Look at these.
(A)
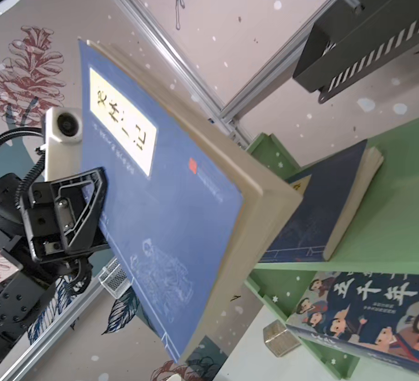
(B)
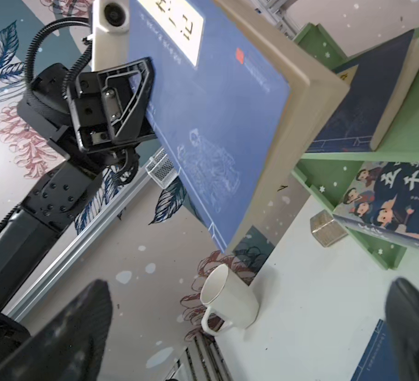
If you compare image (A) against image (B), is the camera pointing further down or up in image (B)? Down
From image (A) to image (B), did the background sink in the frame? No
